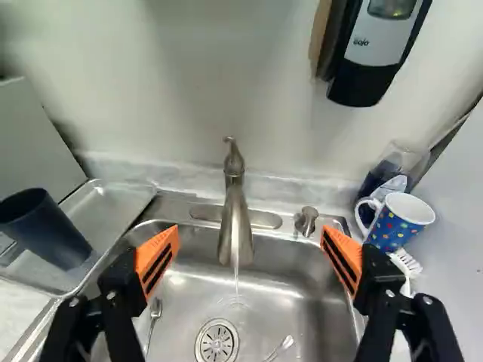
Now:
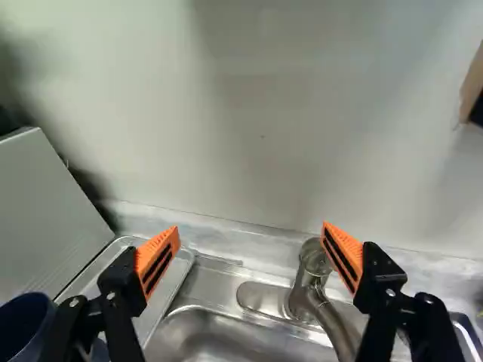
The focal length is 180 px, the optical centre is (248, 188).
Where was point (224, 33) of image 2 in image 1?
[164, 11]
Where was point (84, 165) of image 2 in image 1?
[57, 116]
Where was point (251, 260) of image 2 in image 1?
[203, 191]
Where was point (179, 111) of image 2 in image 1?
[136, 67]
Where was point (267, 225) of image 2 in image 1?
[212, 162]
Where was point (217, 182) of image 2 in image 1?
[171, 127]
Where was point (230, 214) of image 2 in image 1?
[184, 155]
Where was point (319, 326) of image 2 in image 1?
hidden
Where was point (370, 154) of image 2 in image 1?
[267, 100]
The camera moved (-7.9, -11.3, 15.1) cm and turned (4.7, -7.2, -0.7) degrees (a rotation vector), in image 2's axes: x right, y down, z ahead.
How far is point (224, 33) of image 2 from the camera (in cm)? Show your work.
Same point in image 1: (164, 11)
Lens distortion: too large to triangulate
Estimated depth ~ 21.6 cm
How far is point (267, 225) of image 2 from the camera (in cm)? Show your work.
Same point in image 1: (212, 162)
Lens distortion: small
With the camera's turn undone = (212, 162) rotated by (-4.7, 7.2, 0.7) degrees = (236, 177)
Parallax in y = 177 - 225 = -48 px
Pixels from centre = 177 - 188 = -11 px
Depth = (focal length * move down - pixels from centre * move ahead) / parallax = (180 * (-11.3) - (-11) * 15.1) / (-48) = (-2034 - (-166.1)) / (-48) = -1867.9 / (-48) = 38.9 cm
